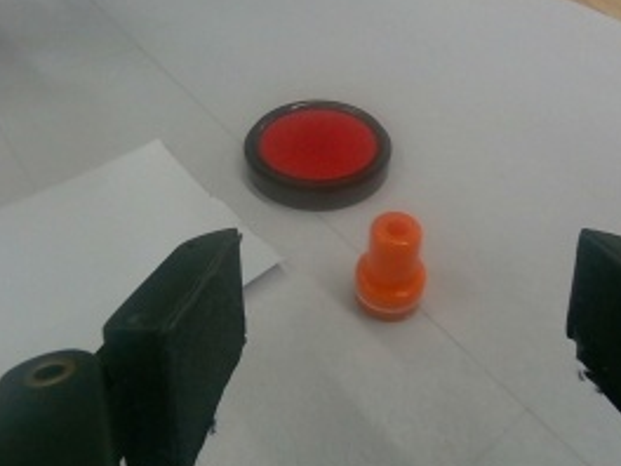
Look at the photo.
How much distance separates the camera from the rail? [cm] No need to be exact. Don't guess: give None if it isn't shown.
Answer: None
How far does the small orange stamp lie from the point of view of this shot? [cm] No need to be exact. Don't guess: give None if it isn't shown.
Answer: It's about 17 cm away.
